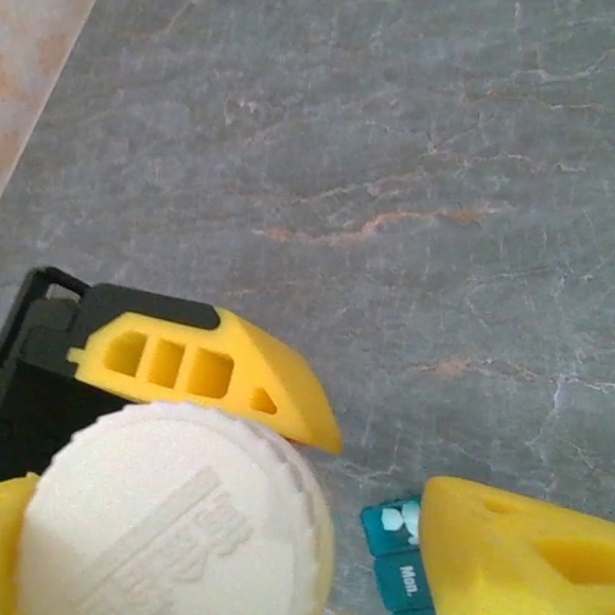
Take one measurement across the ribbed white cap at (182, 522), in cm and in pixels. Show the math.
Actual span ≈ 4.3 cm
Edges: (25, 522), (331, 522)
Span in pixels = 331 - 25 = 306 px
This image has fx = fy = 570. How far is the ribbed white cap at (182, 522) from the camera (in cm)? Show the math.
Distance = focal length * actual span / span in pixels = 570 * 4.3 / 306 = 8.0 cm
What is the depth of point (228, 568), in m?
0.070
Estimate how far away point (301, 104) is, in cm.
46.1
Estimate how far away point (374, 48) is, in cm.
43.6
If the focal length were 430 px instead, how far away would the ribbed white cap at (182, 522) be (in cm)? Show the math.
Distance = focal length * actual span / span in pixels = 430 * 4.3 / 306 = 6.0 cm
